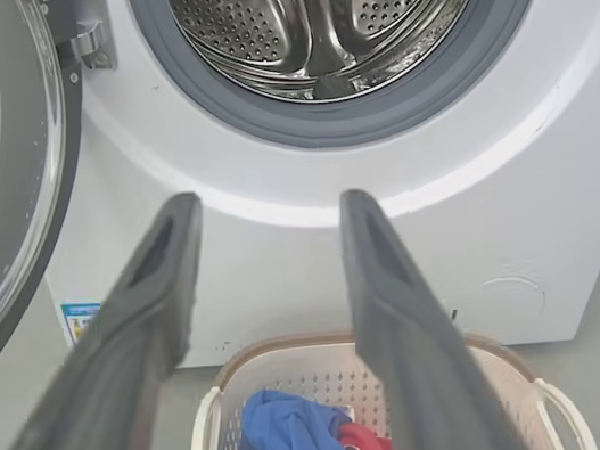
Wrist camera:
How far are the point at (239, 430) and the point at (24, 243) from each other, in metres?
Roughly 0.290 metres
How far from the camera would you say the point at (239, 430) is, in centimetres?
Roughly 52.4 centimetres
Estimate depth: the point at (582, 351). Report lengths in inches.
Roughly 28.7 inches
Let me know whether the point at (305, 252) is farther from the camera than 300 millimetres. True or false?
True
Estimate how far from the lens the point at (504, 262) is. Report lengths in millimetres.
Roughly 617 millimetres
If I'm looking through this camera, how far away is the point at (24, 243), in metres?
Roughly 0.317 metres
